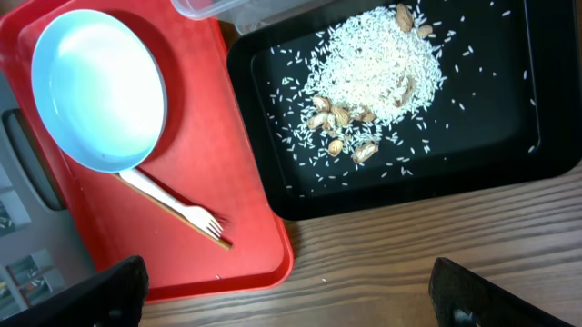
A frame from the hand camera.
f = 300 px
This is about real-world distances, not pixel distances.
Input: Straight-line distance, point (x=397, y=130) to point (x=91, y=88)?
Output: I'd say 36.3 cm.
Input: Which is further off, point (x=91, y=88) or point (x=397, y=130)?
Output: It's point (x=91, y=88).
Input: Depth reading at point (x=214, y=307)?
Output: The depth is 40.8 cm.
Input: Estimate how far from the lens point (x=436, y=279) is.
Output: I'd estimate 9.1 cm.
